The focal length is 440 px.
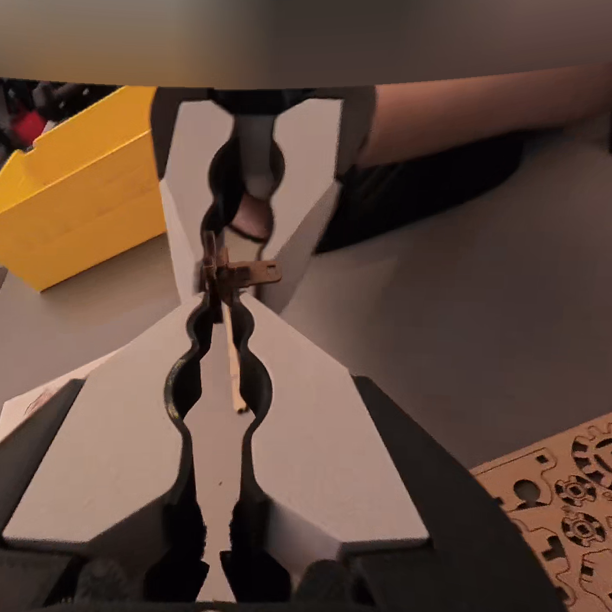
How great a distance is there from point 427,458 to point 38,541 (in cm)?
6.5

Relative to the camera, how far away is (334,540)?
64mm

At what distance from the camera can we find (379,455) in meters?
0.079

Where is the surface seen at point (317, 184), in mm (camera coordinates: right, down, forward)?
(2, -44, 167)

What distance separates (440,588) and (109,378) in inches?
2.77

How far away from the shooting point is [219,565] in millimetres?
207

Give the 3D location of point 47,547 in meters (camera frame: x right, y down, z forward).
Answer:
(-0.038, 0.035, 0.056)

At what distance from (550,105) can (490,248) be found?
112 millimetres

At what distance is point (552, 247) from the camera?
0.287 m

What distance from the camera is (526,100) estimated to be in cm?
32.8

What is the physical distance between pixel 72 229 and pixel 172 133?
0.309m

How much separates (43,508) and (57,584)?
0.043 ft

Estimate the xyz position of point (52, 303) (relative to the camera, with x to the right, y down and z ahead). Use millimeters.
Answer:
(-284, -3, 442)

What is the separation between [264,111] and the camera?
20.1 centimetres

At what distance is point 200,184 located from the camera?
167 mm

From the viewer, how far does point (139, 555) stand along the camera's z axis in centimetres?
6.4

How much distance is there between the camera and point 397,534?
0.066m
